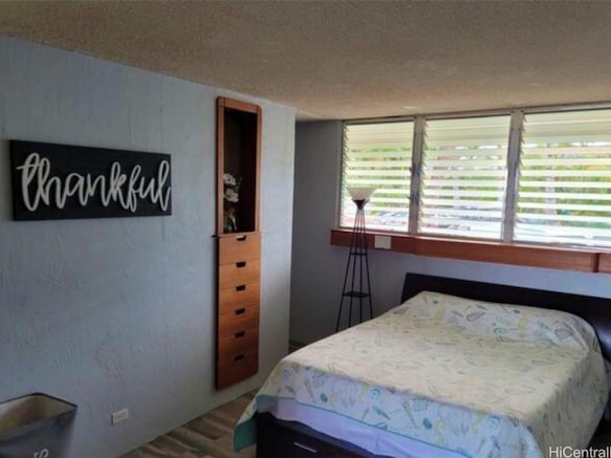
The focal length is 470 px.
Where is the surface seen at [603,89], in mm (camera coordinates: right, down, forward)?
(1825, -855, 2878)

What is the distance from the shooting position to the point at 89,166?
2436 millimetres

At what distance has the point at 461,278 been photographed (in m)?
3.79

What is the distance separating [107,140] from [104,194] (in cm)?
29

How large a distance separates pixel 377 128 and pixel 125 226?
2.49 m

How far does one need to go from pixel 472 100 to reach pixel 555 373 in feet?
6.08

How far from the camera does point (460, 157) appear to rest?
3.80 meters

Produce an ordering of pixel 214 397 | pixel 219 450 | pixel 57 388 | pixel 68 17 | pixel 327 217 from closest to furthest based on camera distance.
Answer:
1. pixel 68 17
2. pixel 57 388
3. pixel 219 450
4. pixel 214 397
5. pixel 327 217

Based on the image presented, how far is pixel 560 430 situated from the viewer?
2.28 meters

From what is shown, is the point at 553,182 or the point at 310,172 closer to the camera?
the point at 553,182

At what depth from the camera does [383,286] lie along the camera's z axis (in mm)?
4236

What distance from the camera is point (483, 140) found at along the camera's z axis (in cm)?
371

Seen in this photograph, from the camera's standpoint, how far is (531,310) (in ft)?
10.7

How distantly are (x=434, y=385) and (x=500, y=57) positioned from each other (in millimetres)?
1630

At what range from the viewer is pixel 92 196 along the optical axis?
8.07 ft

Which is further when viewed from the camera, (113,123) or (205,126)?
(205,126)

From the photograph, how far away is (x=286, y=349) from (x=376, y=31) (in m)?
2.89

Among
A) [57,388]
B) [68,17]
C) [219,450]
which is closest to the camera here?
[68,17]

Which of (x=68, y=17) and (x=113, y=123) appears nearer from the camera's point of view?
(x=68, y=17)

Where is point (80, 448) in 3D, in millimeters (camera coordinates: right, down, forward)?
(-1223, 1189, 2526)

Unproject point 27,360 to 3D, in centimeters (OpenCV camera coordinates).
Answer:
(-135, 64, 226)

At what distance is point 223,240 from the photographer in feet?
10.8

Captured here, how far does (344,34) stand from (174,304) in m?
1.96
